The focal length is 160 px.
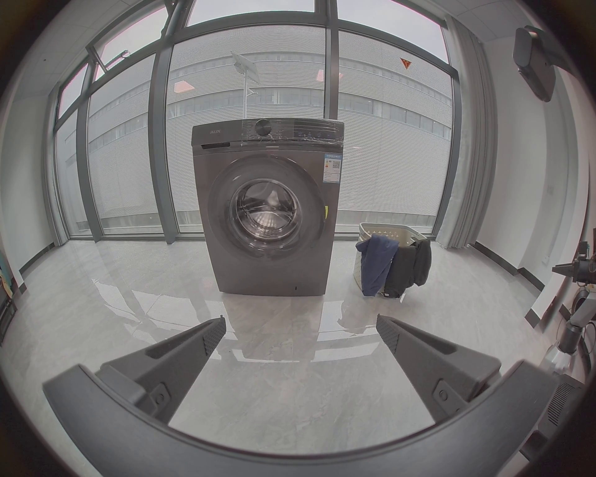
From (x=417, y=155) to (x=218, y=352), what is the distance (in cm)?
213.1

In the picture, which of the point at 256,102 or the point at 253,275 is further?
the point at 256,102

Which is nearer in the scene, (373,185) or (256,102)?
(256,102)

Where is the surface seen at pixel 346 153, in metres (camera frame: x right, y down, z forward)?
(0.421, -0.731, 1.263)

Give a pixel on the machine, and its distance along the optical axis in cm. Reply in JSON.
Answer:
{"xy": [269, 205], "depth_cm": 64.0}

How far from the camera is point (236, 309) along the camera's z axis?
758 mm

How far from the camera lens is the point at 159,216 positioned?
1.221 m

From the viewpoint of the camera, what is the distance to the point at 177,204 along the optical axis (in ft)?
4.403

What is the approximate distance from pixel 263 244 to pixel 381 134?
1.402 metres

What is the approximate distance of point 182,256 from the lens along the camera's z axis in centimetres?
116.6

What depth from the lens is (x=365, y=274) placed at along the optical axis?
77.0 cm

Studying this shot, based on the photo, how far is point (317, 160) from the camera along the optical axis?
56.0 cm

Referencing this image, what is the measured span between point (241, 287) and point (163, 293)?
530 millimetres

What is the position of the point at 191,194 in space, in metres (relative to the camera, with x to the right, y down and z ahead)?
(-0.989, -0.407, 1.314)

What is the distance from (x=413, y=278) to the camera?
0.771 meters

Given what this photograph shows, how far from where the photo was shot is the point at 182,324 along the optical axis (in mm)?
622

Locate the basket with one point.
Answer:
(390,235)

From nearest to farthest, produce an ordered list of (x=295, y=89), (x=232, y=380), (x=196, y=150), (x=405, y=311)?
(x=232, y=380) → (x=196, y=150) → (x=405, y=311) → (x=295, y=89)

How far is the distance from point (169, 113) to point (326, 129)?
4.957 ft
